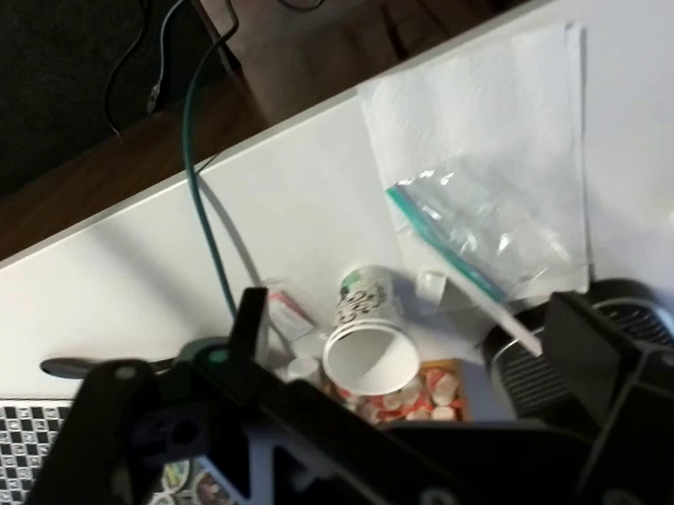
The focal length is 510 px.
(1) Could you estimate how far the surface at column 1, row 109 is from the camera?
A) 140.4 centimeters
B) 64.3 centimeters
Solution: A)
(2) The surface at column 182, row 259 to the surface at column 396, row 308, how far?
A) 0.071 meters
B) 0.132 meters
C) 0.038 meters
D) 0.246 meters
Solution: D)
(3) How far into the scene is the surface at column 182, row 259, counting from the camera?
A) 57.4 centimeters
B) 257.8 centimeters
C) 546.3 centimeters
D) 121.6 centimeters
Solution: A)
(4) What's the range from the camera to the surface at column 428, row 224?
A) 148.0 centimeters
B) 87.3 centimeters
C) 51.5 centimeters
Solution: C)
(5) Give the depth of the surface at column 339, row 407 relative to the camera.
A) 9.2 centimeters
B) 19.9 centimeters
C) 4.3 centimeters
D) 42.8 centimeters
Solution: A)
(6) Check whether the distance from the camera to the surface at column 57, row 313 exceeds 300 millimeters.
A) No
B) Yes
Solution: B)
